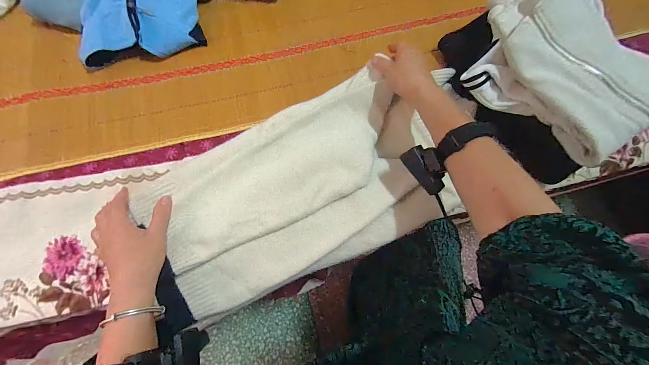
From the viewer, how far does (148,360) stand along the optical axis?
303mm

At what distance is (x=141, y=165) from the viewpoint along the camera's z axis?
459mm

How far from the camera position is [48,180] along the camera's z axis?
0.435 meters

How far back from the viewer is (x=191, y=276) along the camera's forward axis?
0.397m

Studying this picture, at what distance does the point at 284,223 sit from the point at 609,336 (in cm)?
34.2

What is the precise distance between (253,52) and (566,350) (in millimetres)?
615

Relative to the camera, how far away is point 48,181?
435 millimetres

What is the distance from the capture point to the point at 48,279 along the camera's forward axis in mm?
405

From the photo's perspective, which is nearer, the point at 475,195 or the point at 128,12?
the point at 475,195

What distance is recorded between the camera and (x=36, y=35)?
1.770 feet

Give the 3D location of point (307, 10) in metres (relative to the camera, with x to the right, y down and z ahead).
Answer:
(-0.036, -0.365, 0.583)

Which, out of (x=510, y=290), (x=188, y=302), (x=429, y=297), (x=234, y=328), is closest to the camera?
(x=510, y=290)

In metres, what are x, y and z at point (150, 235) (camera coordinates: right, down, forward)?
(-0.233, 0.071, 0.367)

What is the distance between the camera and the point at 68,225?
426 millimetres

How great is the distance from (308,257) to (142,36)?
503 millimetres

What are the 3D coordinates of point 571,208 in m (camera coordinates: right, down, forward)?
(0.776, 0.081, 0.862)

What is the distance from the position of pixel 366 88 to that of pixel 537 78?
0.842ft

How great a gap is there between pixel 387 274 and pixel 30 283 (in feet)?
1.801

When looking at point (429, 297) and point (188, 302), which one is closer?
point (188, 302)

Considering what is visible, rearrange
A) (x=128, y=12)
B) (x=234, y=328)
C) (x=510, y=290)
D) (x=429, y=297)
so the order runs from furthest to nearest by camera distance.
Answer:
1. (x=234, y=328)
2. (x=128, y=12)
3. (x=429, y=297)
4. (x=510, y=290)

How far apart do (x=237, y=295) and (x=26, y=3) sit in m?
0.671

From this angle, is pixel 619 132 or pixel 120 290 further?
pixel 619 132

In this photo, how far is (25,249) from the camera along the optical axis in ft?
1.340
